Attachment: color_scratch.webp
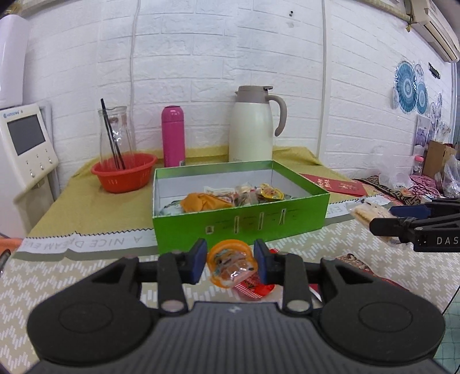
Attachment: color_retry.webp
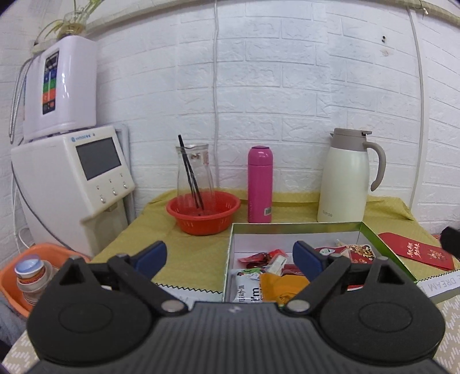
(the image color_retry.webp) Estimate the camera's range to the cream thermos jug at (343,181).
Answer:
472 mm, roughly.
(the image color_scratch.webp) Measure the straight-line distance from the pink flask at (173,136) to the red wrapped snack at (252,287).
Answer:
453 mm
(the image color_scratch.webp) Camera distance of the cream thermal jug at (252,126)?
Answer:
The depth is 571 mm.
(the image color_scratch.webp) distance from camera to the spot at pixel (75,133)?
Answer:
Roughly 515 mm from the viewpoint.
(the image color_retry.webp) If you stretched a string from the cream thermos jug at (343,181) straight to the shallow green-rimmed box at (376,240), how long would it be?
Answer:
approx 179 mm
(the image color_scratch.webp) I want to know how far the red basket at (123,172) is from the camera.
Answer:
The red basket at (123,172) sits about 436 mm away.
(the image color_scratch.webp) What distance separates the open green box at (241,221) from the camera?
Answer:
296 mm from the camera.
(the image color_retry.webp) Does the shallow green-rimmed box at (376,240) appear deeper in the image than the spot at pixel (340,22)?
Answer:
No
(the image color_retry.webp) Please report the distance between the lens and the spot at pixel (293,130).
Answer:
Depth: 561 mm.
